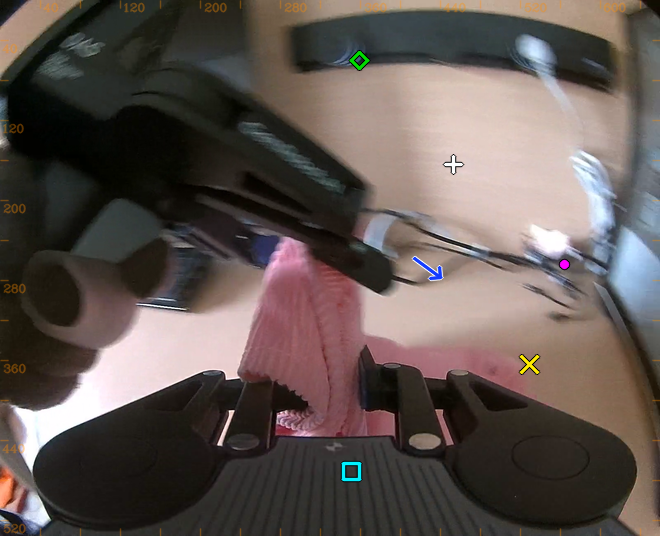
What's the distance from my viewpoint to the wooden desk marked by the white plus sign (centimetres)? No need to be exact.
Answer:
40 centimetres
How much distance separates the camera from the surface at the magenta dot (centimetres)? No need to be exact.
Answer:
38 centimetres
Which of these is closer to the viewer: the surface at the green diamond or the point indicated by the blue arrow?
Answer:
the surface at the green diamond
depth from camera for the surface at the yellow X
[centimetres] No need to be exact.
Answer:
30 centimetres
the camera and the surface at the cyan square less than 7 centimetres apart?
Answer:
yes
